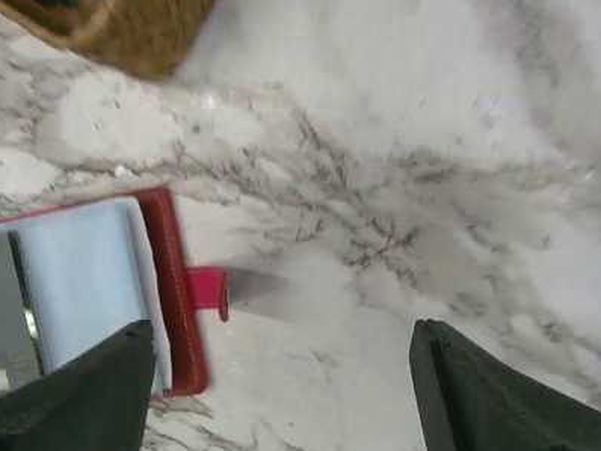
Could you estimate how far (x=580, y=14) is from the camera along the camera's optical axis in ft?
0.791

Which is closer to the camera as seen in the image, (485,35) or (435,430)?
(435,430)

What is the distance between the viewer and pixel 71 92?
0.301m

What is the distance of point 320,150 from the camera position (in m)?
0.272

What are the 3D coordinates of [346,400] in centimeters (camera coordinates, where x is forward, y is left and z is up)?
(27.9, -2.2, -8.4)

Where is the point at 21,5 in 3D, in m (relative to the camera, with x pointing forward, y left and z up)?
(0.283, 0.130, 0.103)

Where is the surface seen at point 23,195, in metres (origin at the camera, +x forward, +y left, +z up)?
(0.314, 0.145, 0.016)

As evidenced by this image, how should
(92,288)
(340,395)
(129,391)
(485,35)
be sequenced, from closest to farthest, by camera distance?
(129,391)
(485,35)
(340,395)
(92,288)

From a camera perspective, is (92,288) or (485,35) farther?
(92,288)

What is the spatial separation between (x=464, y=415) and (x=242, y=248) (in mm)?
185

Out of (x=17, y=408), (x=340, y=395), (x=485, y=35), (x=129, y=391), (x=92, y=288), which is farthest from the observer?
(x=92, y=288)

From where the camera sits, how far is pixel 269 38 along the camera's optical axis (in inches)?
10.78

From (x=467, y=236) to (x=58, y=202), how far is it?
0.674 feet

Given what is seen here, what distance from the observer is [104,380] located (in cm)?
11.3

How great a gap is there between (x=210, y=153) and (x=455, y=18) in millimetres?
125

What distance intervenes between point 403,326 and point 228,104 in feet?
0.431

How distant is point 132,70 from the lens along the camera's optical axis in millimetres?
265

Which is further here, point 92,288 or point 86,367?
point 92,288

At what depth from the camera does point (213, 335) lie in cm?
29.3

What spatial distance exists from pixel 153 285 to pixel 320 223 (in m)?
0.085

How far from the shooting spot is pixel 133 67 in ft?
0.853

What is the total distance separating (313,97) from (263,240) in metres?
0.070

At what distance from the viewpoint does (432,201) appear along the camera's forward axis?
262 mm
